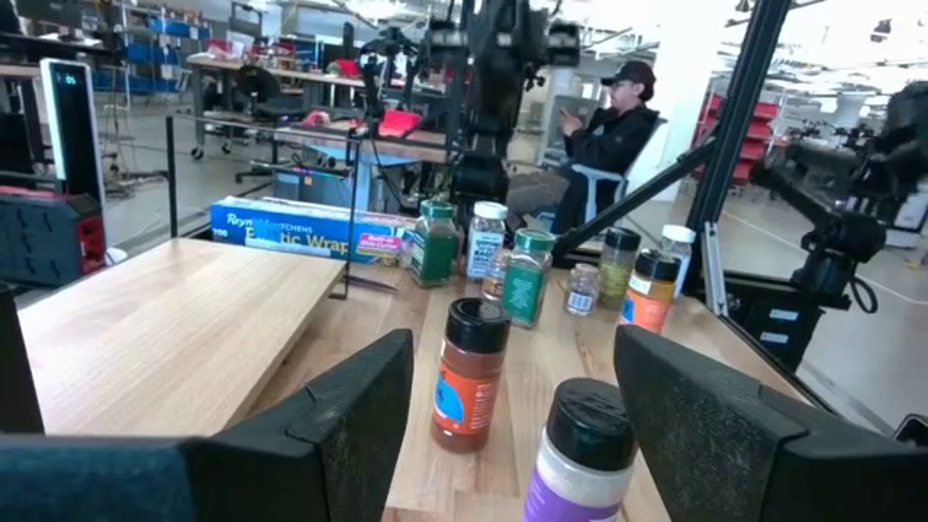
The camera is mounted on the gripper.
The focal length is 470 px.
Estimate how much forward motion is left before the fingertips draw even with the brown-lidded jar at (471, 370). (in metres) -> About 0.177 m along the axis.
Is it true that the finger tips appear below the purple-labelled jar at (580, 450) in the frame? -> No.
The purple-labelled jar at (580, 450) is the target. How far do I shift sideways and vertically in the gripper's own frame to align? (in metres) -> Shift 0.041 m to the right and 0.094 m down.
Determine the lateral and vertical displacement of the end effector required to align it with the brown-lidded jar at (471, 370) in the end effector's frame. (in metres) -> In the tool frame, pointing the fingers straight at the brown-lidded jar at (471, 370) calls for a shift of 0.007 m to the left and 0.119 m down.
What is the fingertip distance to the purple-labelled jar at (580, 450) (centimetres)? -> 12.6 cm, roughly.
